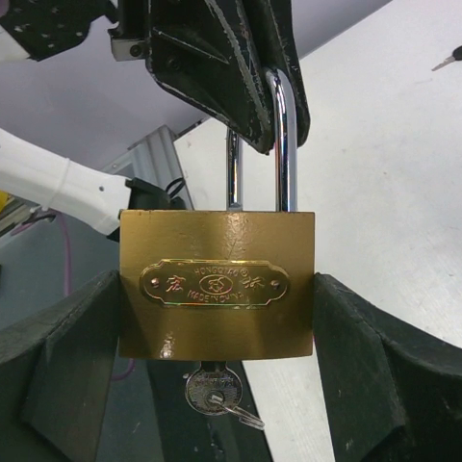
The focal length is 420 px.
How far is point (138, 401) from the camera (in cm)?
56.0
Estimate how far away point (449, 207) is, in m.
0.488
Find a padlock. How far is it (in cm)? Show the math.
Pixel: (215, 265)
Opposite edges: (121, 214), (314, 216)
Span in the image = sqrt((314 - 121)^2 + (216 - 214)^2) = 193 px
Real span: about 6.4 cm
Depth = focal length * real span / span in the image = 420 * 6.4 / 193 = 13.9 cm
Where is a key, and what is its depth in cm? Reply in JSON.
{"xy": [461, 52], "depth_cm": 57.3}
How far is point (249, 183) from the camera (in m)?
0.651
